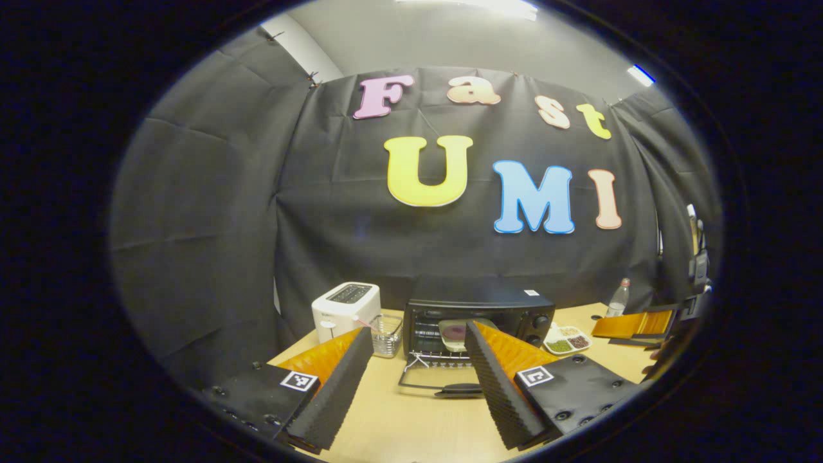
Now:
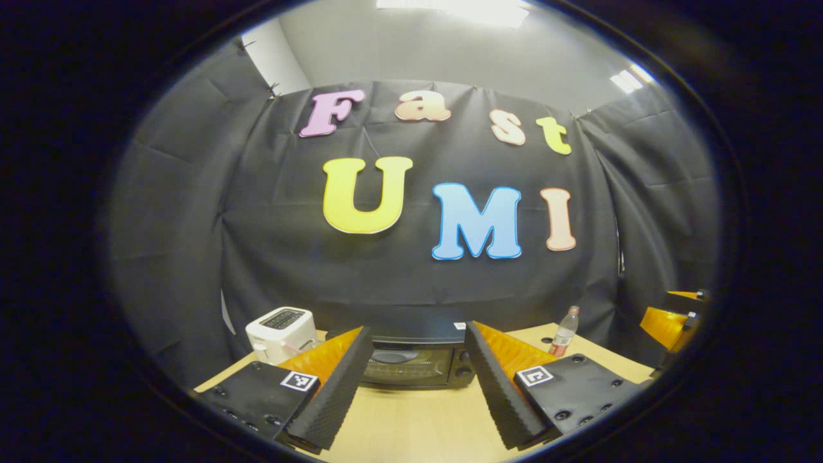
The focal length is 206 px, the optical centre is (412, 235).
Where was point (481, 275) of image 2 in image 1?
[539, 249]
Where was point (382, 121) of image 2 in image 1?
[436, 104]
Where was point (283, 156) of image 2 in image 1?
[338, 137]
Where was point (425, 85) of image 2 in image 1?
[470, 72]
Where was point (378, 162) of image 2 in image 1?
[439, 140]
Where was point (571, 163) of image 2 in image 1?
[612, 147]
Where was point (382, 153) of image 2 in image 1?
[441, 132]
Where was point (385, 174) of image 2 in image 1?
[447, 151]
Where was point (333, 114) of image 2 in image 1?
[385, 98]
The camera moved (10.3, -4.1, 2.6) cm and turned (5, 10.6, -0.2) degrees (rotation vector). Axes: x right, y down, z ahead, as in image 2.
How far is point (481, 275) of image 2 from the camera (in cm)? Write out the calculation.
Same point in image 1: (539, 249)
Lens distortion: too large to triangulate
Depth ≈ 75.2 cm
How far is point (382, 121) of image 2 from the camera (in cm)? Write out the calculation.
Same point in image 1: (436, 104)
Lens distortion: too large to triangulate
Depth ≈ 80.6 cm
